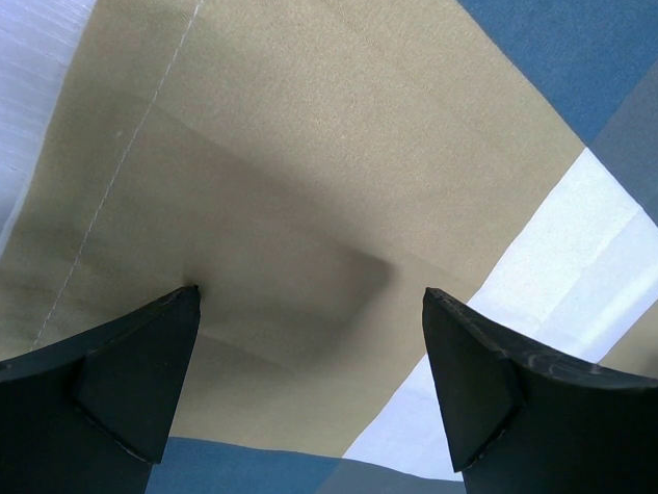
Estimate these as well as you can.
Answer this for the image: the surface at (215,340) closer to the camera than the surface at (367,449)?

yes

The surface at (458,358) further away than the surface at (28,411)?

yes

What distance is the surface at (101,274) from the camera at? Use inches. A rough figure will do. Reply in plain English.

The camera is 5 inches from the surface at (101,274).

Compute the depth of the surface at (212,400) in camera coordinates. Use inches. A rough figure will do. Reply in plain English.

About 7 inches from the camera.

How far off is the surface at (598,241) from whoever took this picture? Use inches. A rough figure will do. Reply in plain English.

8 inches from the camera.

